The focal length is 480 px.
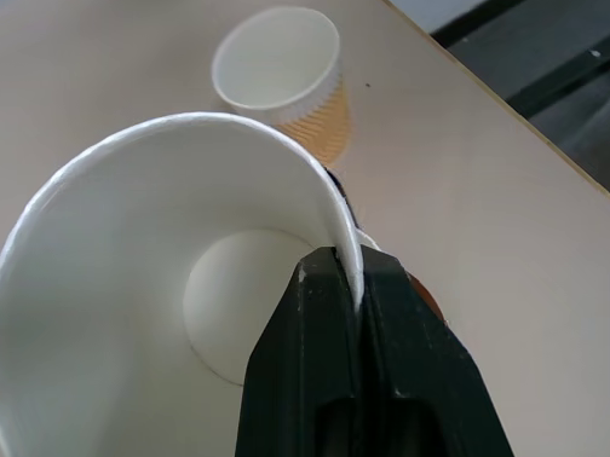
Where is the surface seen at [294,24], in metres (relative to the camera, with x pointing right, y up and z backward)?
(-0.006, 0.118, -0.275)

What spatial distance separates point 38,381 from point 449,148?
0.266 meters

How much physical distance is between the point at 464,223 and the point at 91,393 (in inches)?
9.03

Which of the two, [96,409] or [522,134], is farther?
[522,134]

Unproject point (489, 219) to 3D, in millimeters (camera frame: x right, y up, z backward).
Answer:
(106, 5, -279)

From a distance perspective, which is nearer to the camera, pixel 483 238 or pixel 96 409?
pixel 96 409

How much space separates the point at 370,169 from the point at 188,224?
7.62 inches

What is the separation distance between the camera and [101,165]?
0.090m

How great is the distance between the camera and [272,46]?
27.8cm

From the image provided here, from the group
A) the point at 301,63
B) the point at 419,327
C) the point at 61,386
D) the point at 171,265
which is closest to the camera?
the point at 419,327

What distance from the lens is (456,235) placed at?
280mm

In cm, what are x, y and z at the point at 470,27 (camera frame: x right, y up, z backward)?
(39.2, 48.1, -113.8)

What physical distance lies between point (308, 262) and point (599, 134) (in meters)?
0.434

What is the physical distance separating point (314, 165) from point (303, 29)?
0.217 m

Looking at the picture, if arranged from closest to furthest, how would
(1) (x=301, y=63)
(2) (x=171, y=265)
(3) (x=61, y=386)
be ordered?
(3) (x=61, y=386) → (2) (x=171, y=265) → (1) (x=301, y=63)

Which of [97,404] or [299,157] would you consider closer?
[299,157]

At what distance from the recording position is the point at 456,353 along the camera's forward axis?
0.064 meters

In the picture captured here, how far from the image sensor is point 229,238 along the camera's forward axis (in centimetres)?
15.1

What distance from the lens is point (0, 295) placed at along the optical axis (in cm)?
8.9

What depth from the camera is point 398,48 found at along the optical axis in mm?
342

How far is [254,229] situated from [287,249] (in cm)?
1.2

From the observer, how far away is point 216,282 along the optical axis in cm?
15.3

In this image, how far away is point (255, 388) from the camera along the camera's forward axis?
0.204 ft
